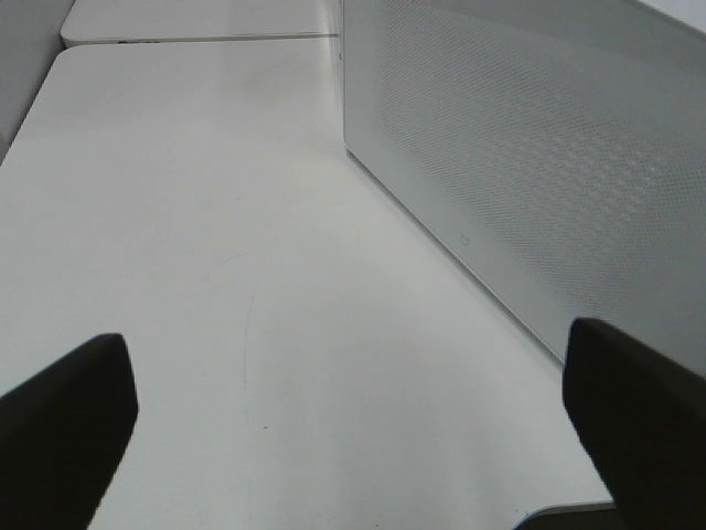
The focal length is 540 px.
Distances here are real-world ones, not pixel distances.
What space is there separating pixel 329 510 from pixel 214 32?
0.569 metres

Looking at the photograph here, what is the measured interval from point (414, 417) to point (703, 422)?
0.312 m

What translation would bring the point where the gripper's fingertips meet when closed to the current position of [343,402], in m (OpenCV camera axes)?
(-0.005, 0.082, 0.262)

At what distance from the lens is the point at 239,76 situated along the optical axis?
0.629 metres

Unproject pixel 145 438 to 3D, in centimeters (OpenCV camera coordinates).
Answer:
(-13.8, 13.2, 36.7)

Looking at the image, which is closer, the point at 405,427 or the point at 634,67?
the point at 634,67

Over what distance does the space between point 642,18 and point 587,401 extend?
0.637ft

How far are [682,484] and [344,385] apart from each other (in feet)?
1.044

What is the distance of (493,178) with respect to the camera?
367mm

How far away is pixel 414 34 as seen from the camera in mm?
371

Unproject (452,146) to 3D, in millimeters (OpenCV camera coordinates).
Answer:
(73, -67, 388)

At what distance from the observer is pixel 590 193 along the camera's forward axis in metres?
0.303

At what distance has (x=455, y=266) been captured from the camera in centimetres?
45.8

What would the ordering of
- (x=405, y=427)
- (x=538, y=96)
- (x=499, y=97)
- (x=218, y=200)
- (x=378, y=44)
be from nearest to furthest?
1. (x=538, y=96)
2. (x=499, y=97)
3. (x=405, y=427)
4. (x=378, y=44)
5. (x=218, y=200)

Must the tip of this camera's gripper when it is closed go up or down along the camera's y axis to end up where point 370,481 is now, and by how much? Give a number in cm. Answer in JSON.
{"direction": "down", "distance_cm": 12.2}

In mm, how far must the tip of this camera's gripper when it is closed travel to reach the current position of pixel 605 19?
220

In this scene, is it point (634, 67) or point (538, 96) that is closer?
point (634, 67)

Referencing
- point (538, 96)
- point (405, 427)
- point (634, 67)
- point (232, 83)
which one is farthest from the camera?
point (232, 83)

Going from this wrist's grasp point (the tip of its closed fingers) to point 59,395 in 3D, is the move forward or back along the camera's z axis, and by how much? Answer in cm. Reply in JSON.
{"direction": "back", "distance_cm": 2.8}

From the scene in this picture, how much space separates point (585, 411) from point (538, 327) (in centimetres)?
30.3

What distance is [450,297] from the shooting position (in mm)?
438

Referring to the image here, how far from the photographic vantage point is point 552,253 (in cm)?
35.0

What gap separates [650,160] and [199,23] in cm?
59.6

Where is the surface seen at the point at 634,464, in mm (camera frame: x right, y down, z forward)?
(50, 40, 98)

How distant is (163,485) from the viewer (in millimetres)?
348

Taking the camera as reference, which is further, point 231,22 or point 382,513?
point 231,22

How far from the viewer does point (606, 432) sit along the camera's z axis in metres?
0.107
